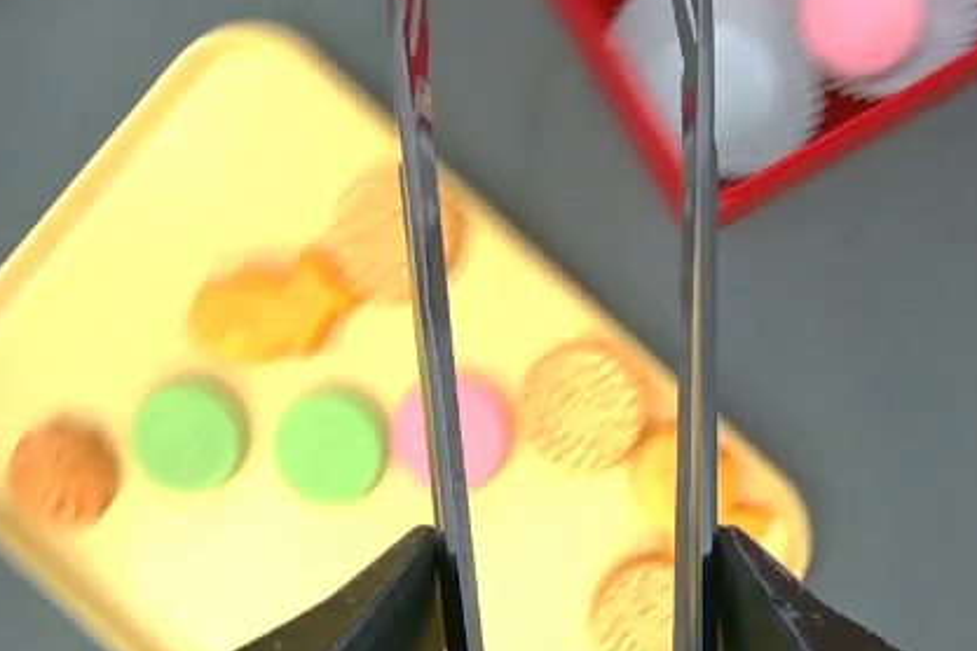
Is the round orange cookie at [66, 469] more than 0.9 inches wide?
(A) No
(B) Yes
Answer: (B) Yes
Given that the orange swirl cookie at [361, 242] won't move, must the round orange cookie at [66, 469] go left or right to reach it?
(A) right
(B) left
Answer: (A) right
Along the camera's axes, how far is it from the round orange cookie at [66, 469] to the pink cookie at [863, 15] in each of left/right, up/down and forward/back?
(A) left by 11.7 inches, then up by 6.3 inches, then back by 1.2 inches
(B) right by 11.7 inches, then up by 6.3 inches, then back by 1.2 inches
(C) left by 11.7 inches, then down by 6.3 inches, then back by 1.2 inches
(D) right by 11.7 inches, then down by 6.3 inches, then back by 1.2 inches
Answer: (B) right by 11.7 inches, then up by 6.3 inches, then back by 1.2 inches
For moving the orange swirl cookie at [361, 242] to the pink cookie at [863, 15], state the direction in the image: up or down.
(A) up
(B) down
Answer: (A) up
